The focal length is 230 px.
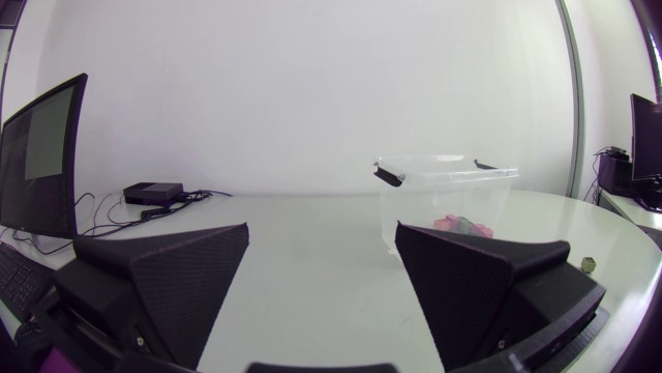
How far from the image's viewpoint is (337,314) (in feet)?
0.921

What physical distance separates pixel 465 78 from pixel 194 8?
110.3 cm

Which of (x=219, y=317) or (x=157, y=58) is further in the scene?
(x=157, y=58)

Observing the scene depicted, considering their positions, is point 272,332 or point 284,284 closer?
point 272,332

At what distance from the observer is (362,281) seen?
1.161ft

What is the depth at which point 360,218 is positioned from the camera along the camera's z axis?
618 millimetres

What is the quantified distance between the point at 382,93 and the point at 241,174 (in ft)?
1.869

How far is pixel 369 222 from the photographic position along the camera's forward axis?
0.587 metres

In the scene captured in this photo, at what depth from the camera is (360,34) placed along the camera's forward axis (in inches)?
27.93

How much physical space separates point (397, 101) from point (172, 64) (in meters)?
0.872

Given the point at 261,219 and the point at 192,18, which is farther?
the point at 192,18

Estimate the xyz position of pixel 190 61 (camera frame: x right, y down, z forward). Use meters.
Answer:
(-0.496, -0.408, 0.726)

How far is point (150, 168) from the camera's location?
811 millimetres

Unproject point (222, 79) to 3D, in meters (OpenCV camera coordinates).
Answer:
(-0.351, -0.320, 0.743)

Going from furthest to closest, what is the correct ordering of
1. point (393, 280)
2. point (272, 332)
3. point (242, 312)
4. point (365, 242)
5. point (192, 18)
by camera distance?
point (192, 18) → point (365, 242) → point (393, 280) → point (242, 312) → point (272, 332)

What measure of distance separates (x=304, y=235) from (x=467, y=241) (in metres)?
0.491

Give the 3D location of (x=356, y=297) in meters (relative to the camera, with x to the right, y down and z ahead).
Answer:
(0.053, 0.194, 0.314)

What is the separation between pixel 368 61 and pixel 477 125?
494 millimetres

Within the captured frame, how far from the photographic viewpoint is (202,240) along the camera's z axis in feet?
0.219

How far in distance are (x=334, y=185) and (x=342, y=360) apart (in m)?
0.636

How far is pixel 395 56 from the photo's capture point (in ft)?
2.372

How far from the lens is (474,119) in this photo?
76.0cm

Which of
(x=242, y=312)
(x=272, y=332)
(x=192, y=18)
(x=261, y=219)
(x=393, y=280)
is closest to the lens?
(x=272, y=332)
